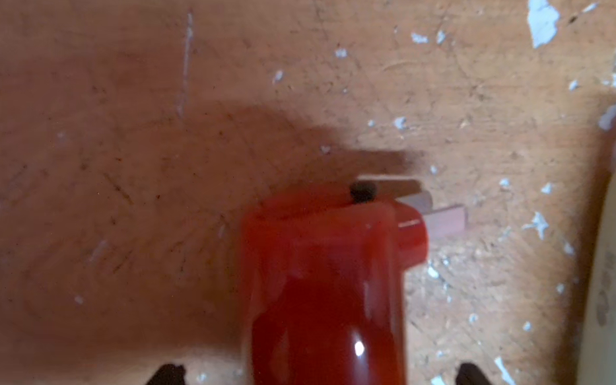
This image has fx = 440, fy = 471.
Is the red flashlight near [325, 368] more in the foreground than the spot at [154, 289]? Yes
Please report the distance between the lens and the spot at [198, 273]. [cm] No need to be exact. 11
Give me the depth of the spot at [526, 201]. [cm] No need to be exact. 13
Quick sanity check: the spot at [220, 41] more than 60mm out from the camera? Yes
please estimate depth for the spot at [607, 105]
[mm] 127
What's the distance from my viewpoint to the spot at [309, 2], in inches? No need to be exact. 4
